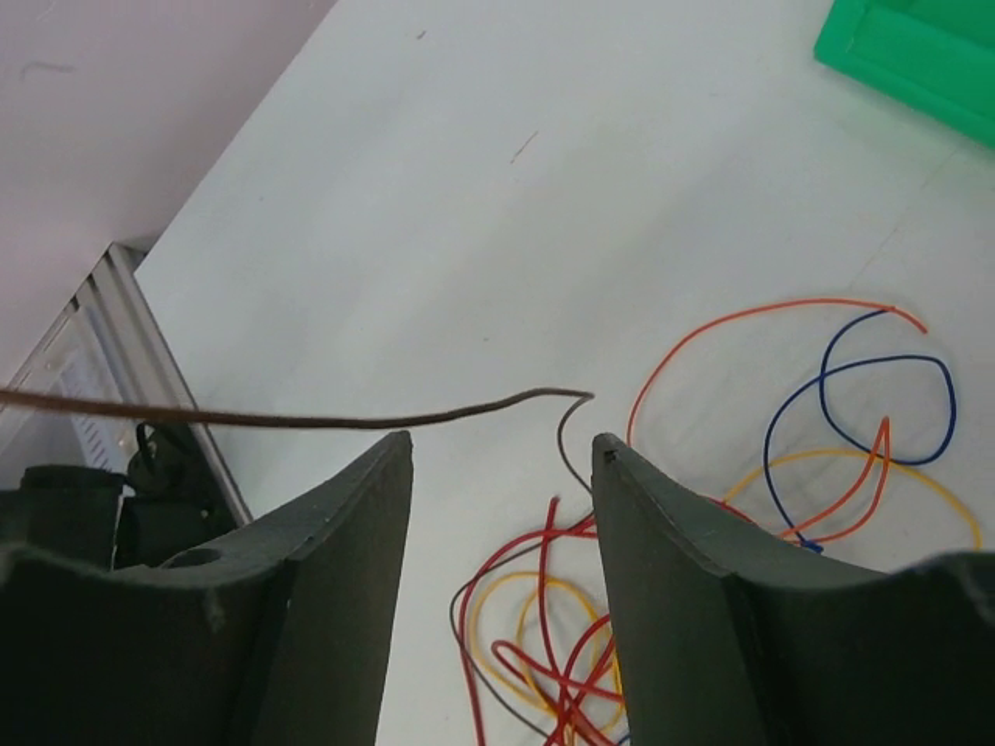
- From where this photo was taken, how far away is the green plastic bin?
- 0.246 m.
